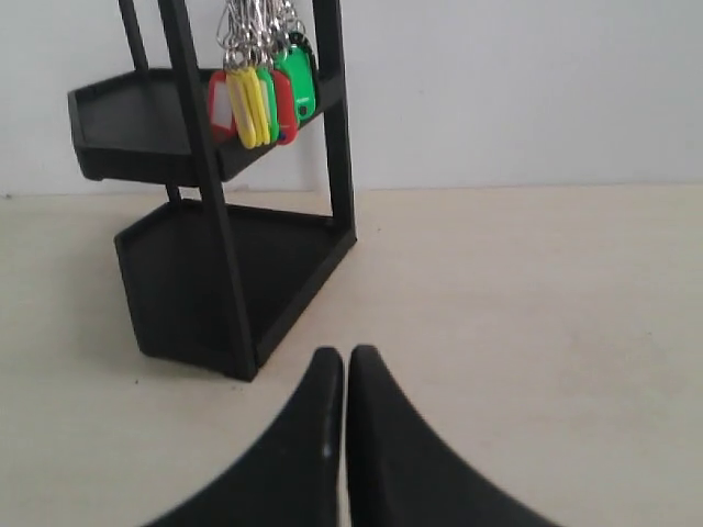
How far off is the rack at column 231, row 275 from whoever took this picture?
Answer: Close to 36.6 centimetres.
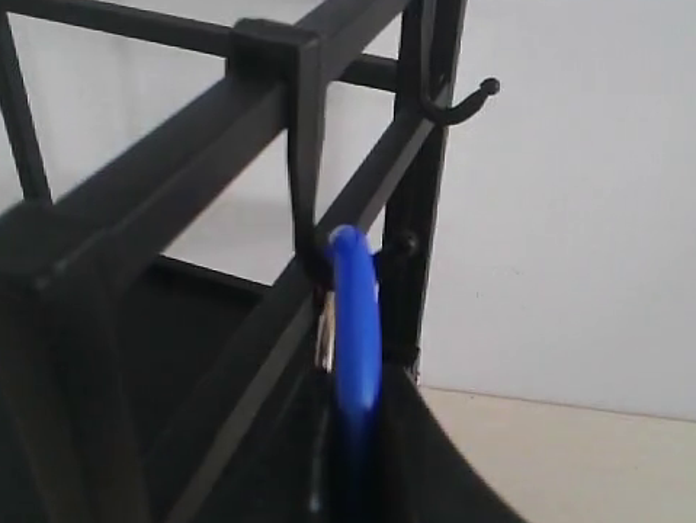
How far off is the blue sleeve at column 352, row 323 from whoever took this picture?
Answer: Close to 10.6 centimetres.
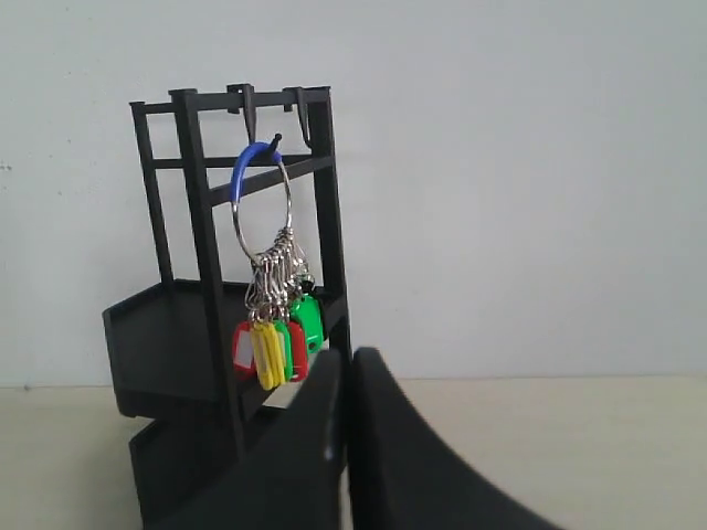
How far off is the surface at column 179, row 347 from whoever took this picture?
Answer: Close to 47.7 centimetres.
